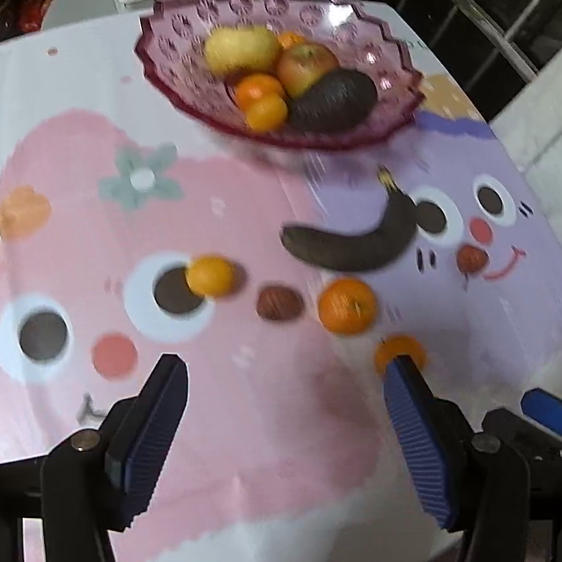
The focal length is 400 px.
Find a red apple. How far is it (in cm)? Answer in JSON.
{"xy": [302, 65], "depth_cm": 33.9}
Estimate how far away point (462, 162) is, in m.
0.421
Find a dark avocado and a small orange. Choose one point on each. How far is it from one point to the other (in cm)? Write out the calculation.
Dark avocado: pixel (338, 103), depth ≈ 31.2 cm
Small orange: pixel (346, 302), depth ≈ 27.9 cm
Difference across the image ≈ 16.1 cm
Depth difference = 31.2 − 27.9 = 3.3 cm
Total distance = √(difference across the image² + depth difference²) = √(16.1² + 3.3²) = 16.4 cm
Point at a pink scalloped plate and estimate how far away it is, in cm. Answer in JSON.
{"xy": [169, 47], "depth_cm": 32.9}
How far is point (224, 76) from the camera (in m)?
0.348
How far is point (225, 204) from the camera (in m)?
0.328
